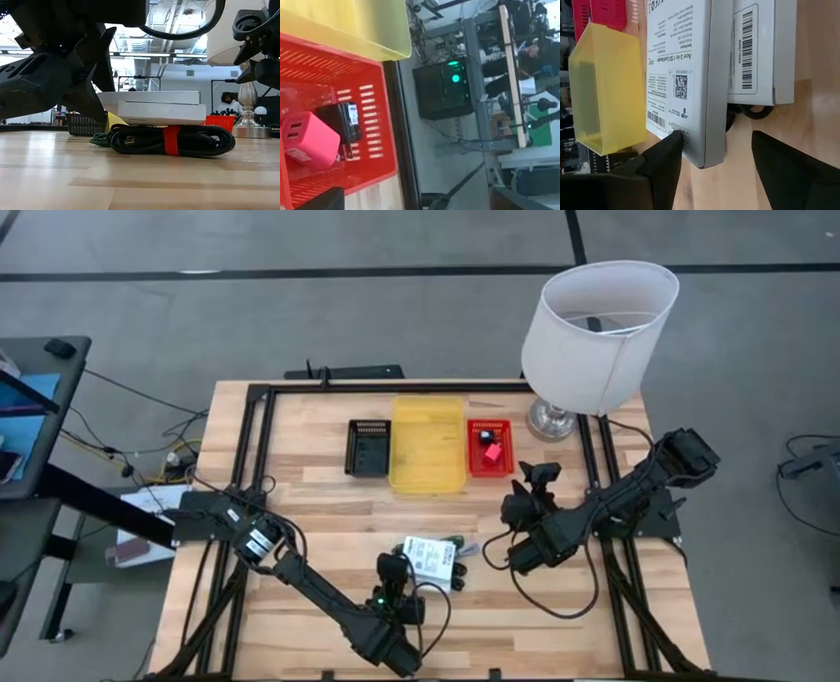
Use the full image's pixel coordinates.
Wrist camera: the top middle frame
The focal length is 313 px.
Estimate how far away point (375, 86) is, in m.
0.315
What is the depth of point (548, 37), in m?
2.819
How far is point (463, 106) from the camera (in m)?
2.664
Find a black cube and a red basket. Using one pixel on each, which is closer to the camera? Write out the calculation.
Black cube: pixel (342, 122), depth ≈ 28.6 cm
Red basket: pixel (307, 134), depth ≈ 23.7 cm
Depths: 23.7 < 28.6
Closer: red basket
